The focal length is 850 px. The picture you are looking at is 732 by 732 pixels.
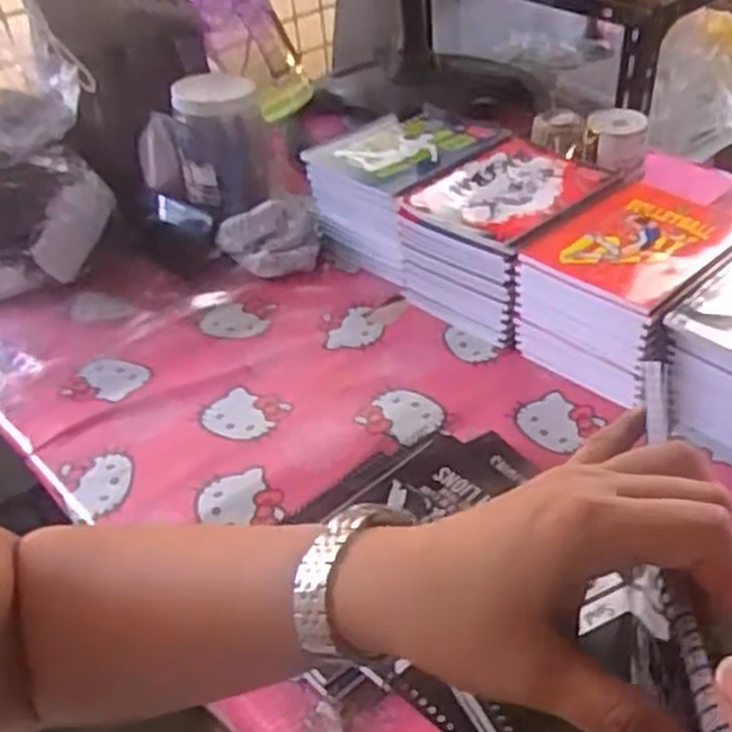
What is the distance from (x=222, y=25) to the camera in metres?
1.279

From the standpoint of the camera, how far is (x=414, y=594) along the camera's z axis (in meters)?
0.274

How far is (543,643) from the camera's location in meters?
0.246

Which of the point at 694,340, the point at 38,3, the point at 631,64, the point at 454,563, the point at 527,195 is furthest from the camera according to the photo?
the point at 631,64

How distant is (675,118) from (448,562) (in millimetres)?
1275

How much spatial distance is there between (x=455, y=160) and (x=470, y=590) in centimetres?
79.6

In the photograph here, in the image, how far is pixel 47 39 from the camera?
1.040 metres

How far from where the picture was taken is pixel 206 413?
33.78 inches

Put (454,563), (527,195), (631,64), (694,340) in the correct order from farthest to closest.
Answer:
(631,64), (527,195), (694,340), (454,563)

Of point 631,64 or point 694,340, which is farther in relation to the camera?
point 631,64

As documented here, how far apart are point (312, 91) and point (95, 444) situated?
718 mm

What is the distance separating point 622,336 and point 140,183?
26.06 inches

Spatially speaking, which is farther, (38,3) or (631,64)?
(631,64)

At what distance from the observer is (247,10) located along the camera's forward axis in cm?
125.9

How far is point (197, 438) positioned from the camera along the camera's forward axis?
32.82 inches

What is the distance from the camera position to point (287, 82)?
1.298m

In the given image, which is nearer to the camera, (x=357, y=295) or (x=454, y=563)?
(x=454, y=563)

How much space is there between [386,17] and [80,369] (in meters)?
0.856

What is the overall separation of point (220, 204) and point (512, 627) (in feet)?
3.038

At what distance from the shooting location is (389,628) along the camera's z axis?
0.915 feet

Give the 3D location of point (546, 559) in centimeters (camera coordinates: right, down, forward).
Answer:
(5.5, 5.9, 24.7)

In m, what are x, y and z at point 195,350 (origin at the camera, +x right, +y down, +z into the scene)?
(-0.174, -0.010, 0.941)

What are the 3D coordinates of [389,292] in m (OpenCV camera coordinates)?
(0.031, -0.078, 0.996)
